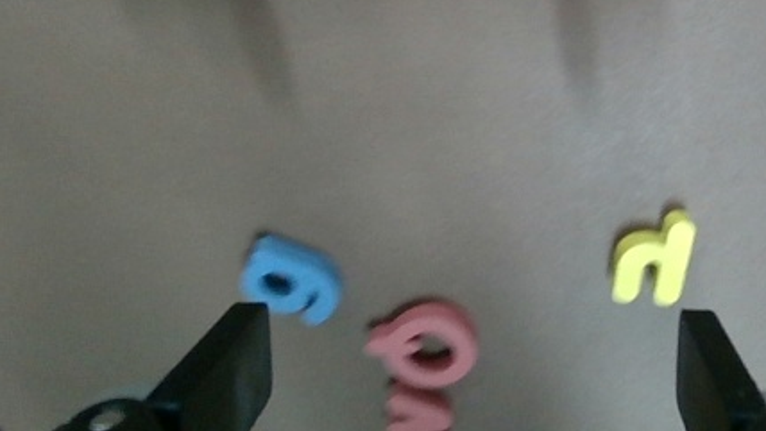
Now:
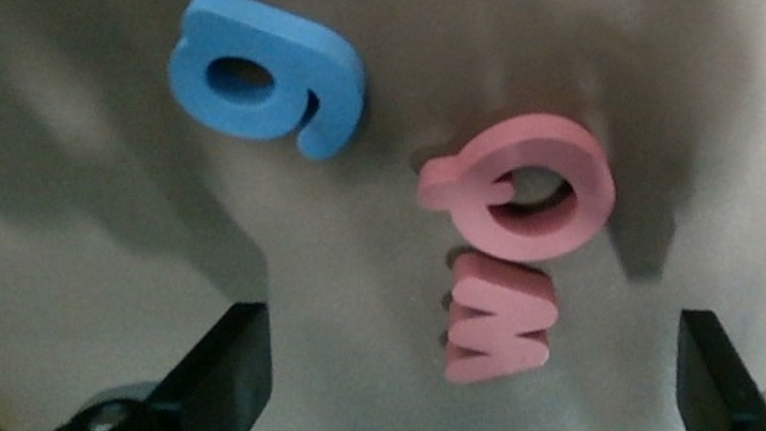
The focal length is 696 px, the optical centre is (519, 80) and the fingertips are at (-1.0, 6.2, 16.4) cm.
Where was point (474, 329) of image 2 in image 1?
[401, 429]
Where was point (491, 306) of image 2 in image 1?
[410, 415]
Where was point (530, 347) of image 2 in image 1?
out of view
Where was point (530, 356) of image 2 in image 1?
out of view
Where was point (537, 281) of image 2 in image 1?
[437, 402]
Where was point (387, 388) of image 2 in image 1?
out of view
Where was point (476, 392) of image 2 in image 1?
out of view
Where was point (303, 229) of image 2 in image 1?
[300, 364]
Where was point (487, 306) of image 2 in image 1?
[408, 415]
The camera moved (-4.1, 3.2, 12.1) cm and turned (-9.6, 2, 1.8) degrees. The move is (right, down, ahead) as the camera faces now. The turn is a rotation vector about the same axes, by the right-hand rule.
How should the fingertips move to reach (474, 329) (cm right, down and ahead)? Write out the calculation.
Same point in image 1: (401, 429)
Lens distortion: small
Corrected for the turn = (401, 429) rotated by (9.6, -2, -1.8) degrees = (393, 298)
Shift in x = 393 − 474 = -81 px
Pixels from centre = 393 − 519 = -126 px
Depth = (focal length × move right − pixels from centre × move ahead) ÷ shift = (696 × (-4.1) − (-126) × 12.1) ÷ (-81) = (-2853.6 − (-1524.6)) ÷ (-81) = -1329 ÷ (-81) = 16.4 cm
Right of the camera = (x − centre x) × depth ÷ focal length = (474 − 519) × 16.4 ÷ 696 = -1.1 cm
Down from the camera = (y − centre y) × depth ÷ focal length = (329 − 80) × 16.4 ÷ 696 = 5.9 cm
From the fingertips = (right, down, depth) − fingertips = (-1.1, 5.9, 16.4) − (-1.0, 6.2, 16.4) = (-0.1, -0.3, 0.0) cm
Between the fingers? yes
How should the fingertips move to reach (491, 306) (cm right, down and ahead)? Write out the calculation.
Same point in image 1: (410, 415)
Lens distortion: small
Corrected for the turn = (410, 415) rotated by (9.6, -2, -1.8) degrees = (401, 286)
Shift in x = 401 − 491 = -90 px
Pixels from centre = 401 − 519 = -118 px
Depth = (focal length × move right − pixels from centre × move ahead) ÷ shift = (696 × (-4.1) − (-118) × 12.1) ÷ (-90) = (-2853.6 − (-1427.8)) ÷ (-90) = -1425.8 ÷ (-90) = 15.8 cm
Right of the camera = (x − centre x) × depth ÷ focal length = (491 − 519) × 15.8 ÷ 696 = -0.6 cm
Down from the camera = (y − centre y) × depth ÷ focal length = (306 − 80) × 15.8 ÷ 696 = 5.1 cm
From the fingertips = (right, down, depth) − fingertips = (-0.6, 5.1, 15.8) − (-1.0, 6.2, 16.4) = (0.4, -1.1, -0.6) cm
Between the fingers? maybe
